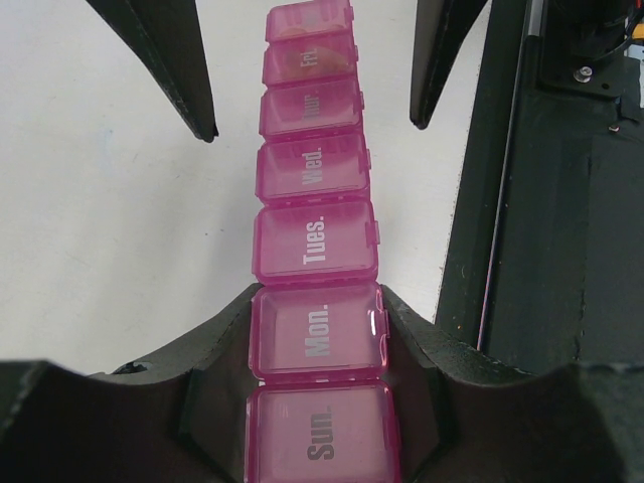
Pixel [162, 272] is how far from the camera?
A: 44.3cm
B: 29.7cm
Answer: B
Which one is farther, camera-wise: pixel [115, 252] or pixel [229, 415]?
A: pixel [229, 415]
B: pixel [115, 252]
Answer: B
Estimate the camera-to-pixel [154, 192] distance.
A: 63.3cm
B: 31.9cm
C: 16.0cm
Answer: B
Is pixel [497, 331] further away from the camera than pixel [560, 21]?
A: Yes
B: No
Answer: B
